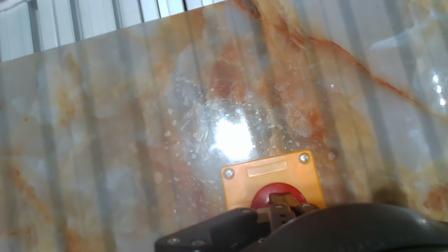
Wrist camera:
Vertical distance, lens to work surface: 30.7 cm
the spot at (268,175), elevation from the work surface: 6.5 cm
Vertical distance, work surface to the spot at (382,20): 0.0 cm
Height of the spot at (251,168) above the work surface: 6.5 cm
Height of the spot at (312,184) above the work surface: 6.5 cm
